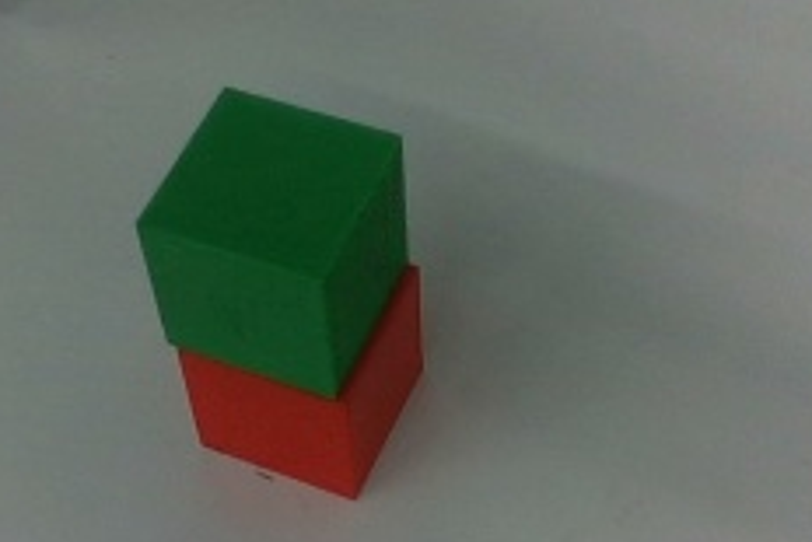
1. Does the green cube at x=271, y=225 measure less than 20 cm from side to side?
Yes.
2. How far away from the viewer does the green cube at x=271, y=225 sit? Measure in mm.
Depth: 379 mm.
